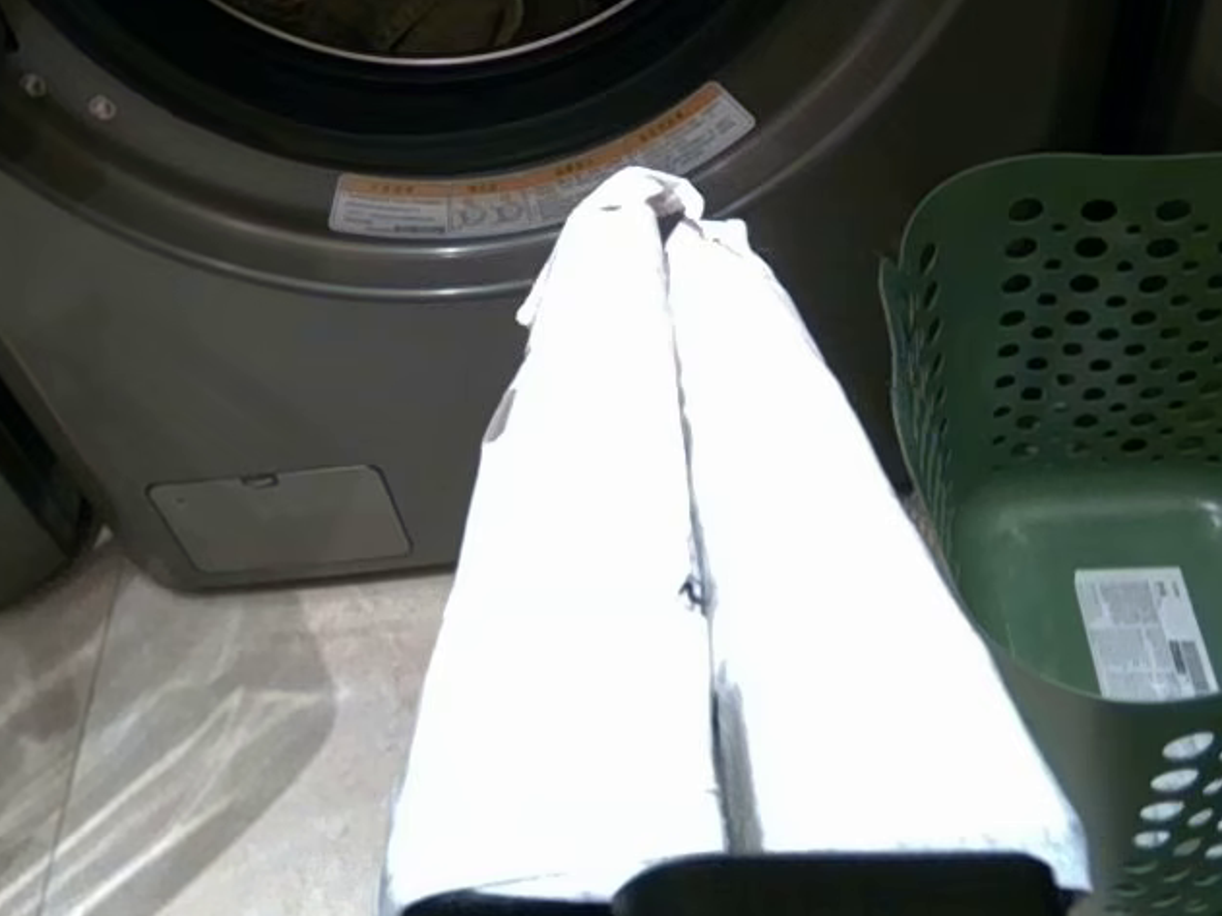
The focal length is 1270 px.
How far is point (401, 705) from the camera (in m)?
0.859
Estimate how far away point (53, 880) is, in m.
0.810
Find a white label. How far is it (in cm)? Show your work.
Position in the image: (1133, 601)
Opposite edges: (1088, 645), (1195, 619)
Apparent size = sqrt((1195 - 1088)^2 + (645 - 619)^2) = 110 px
Actual size ≈ 7.1 cm
Distance from the camera = focal length * actual size / apparent size = 1270 * 7.1 / 110 = 82.0 cm
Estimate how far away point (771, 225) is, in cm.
70.4
